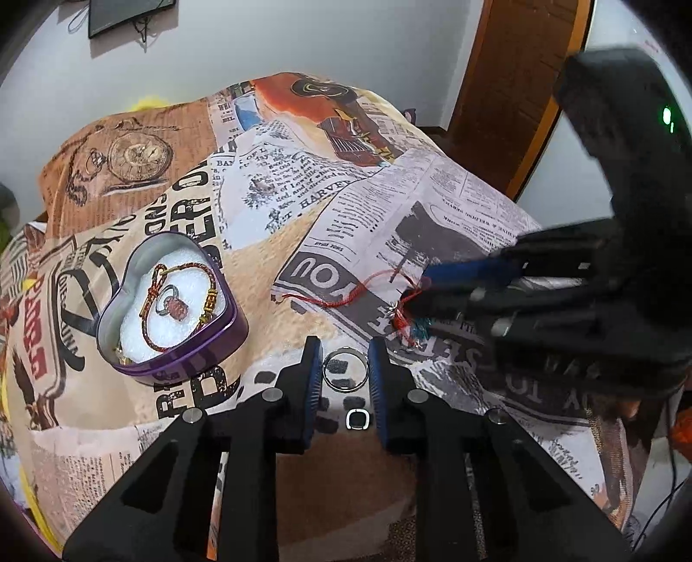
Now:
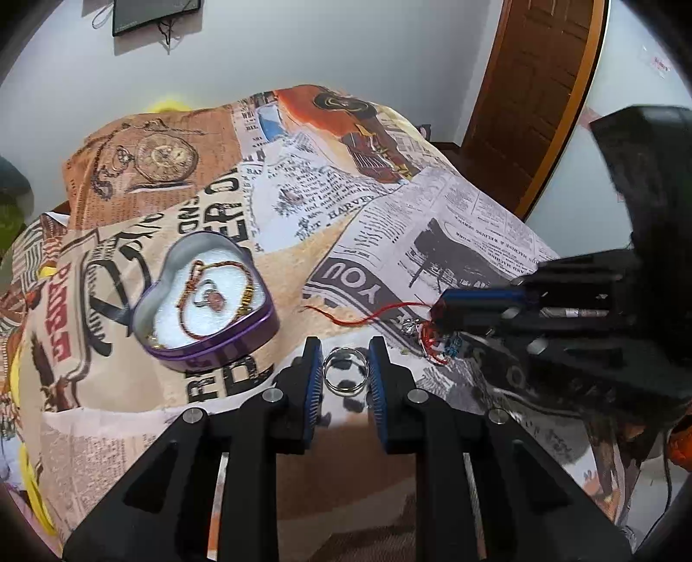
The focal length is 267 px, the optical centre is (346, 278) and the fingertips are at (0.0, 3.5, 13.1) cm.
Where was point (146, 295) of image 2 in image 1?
[109, 305]
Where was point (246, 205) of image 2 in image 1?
[214, 199]
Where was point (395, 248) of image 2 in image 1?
[373, 238]
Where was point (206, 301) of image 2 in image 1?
[167, 309]
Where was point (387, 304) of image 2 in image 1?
[364, 304]
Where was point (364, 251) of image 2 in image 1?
[337, 243]
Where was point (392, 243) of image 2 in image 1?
[369, 232]
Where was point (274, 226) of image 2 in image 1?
[243, 220]
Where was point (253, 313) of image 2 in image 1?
[216, 320]
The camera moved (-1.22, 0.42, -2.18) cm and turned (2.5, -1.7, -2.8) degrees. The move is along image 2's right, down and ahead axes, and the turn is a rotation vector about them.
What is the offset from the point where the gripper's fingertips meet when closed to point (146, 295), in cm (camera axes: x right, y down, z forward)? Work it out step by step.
Same point in image 1: (109, 305)
Lens distortion: too large to triangulate
Depth ~ 14.8 cm
Right of the camera ~ -14.1 cm
Down from the camera ~ 1.2 cm
From the fingertips = (right, down, depth) - fingertips = (-14.1, 1.2, 14.8) - (0.0, 3.5, 13.1) = (-14.1, -2.3, 1.7) cm
If I closed now, would that point be between the fingertips? no
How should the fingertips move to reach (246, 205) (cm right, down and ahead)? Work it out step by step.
Same point in image 1: (214, 199)
Lens distortion: too large to triangulate
Depth ~ 25.1 cm
Right of the camera ~ -10.2 cm
Down from the camera ~ -7.5 cm
From the fingertips = (right, down, depth) - fingertips = (-10.2, -7.5, 25.1) - (0.0, 3.5, 13.1) = (-10.2, -11.0, 12.0) cm
If I closed now, would that point be between the fingertips? no
